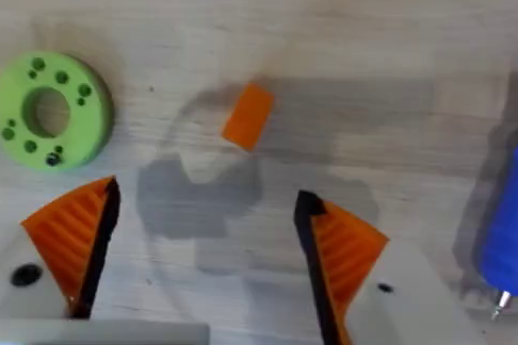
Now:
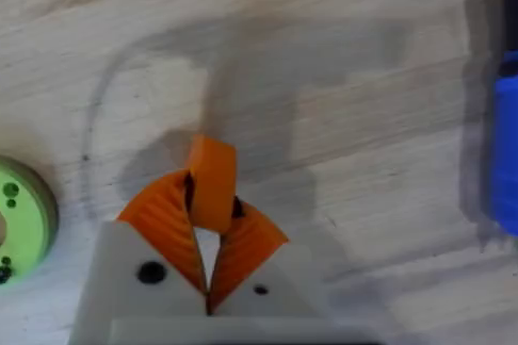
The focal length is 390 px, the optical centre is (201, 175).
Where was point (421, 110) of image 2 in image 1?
[446, 151]
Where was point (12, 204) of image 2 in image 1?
[81, 103]
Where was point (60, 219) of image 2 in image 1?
[112, 134]
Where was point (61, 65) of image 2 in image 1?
[162, 7]
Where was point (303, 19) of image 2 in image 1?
[372, 40]
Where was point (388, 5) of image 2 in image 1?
[447, 54]
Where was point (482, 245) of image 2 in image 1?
[463, 293]
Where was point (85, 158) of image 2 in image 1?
[151, 89]
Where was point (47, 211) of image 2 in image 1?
[105, 120]
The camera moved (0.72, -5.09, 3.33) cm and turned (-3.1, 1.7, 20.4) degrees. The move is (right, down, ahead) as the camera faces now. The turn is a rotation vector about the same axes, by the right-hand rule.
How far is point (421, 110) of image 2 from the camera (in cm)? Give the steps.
In image 1: (446, 151)
Lens distortion: small
Corrected for the turn = (446, 151) rotated by (3.1, -1.7, -20.4) degrees = (406, 49)
Shift in y = 49 - 110 = -61 px
Pixels from centre = 49 - 175 = -126 px
Depth = (focal length × move down - pixels from centre × move ahead) / shift = (390 × (-5.09) - (-126) × 3.33) / (-61) = (-1985.1 - (-419.58)) / (-61) = -1565.52 / (-61) = 25.7 cm
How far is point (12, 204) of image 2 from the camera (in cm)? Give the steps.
In image 1: (81, 103)
Lens distortion: small
Corrected for the turn = (81, 103) rotated by (3.1, -1.7, -20.4) degrees = (46, 130)
Shift in y = 130 - 204 = -74 px
Pixels from centre = 130 - 175 = -45 px
Depth = (focal length × move down - pixels from centre × move ahead) / shift = (390 × (-5.09) - (-45) × 3.33) / (-74) = (-1985.1 - (-149.85)) / (-74) = -1835.25 / (-74) = 24.8 cm
